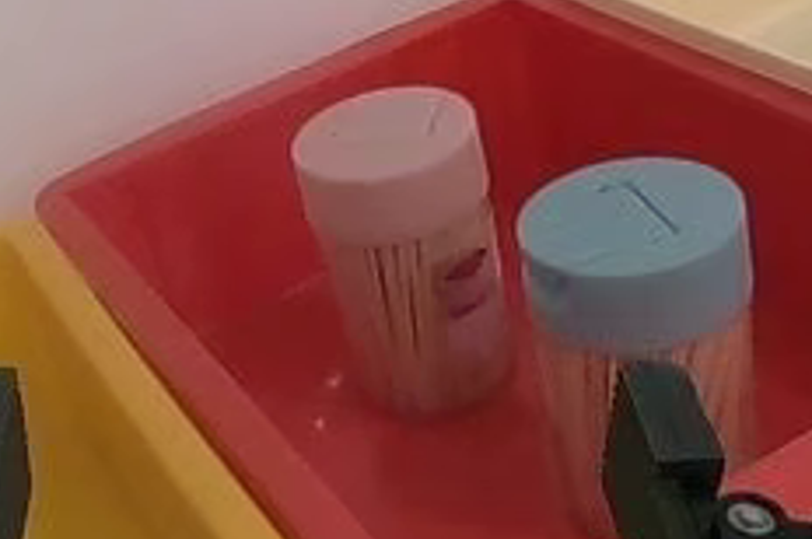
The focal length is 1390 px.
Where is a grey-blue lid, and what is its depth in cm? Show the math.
Location: (631, 243)
Edge pixels: (523, 255), (747, 255)
Size in pixels = 747 - 523 = 224 px
Physical size ~ 4.5 cm
Distance = focal length * physical size / size in pixels = 1390 * 4.5 / 224 = 27.9 cm
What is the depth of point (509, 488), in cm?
35.1
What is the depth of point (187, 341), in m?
0.320
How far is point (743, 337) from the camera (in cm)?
29.5
